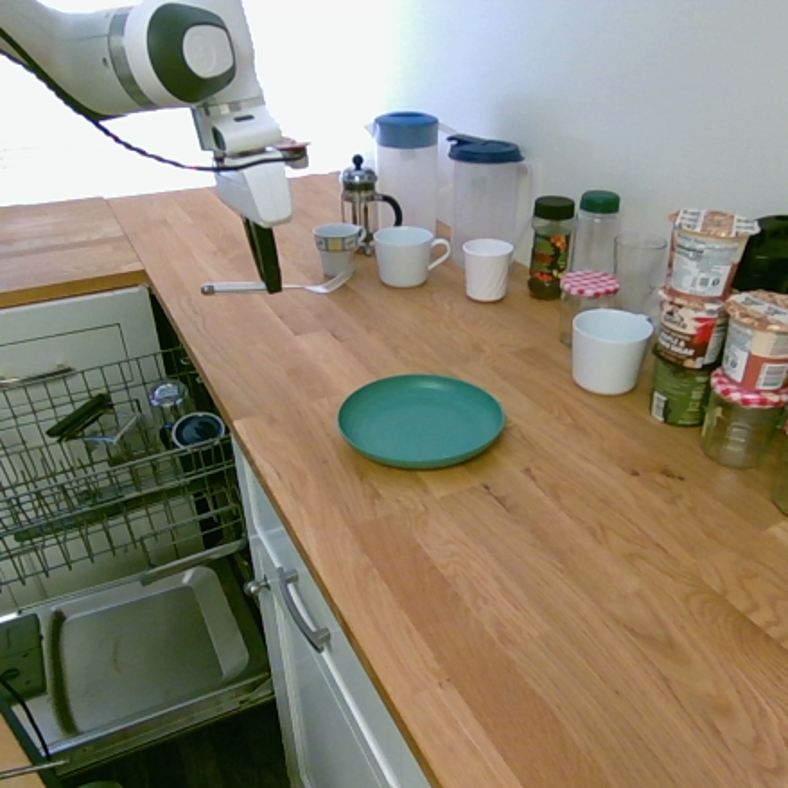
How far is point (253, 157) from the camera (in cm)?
74.2
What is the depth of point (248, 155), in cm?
74.2
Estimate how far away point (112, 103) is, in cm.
70.1
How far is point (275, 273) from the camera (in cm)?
87.8
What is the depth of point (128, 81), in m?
0.669
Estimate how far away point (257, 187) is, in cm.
74.5
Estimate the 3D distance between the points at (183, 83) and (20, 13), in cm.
14.7
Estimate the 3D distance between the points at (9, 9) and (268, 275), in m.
0.356
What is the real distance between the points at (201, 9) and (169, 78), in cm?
8.2
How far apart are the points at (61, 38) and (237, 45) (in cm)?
16.7
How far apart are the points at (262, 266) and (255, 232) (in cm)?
4.5
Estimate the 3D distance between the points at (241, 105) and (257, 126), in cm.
4.1
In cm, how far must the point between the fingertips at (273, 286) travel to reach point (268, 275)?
2.4
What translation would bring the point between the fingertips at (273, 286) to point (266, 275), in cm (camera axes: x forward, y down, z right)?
-2.4, -0.9, -0.4
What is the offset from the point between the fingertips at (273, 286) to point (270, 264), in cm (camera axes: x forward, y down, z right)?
-2.9, -2.1, 0.2
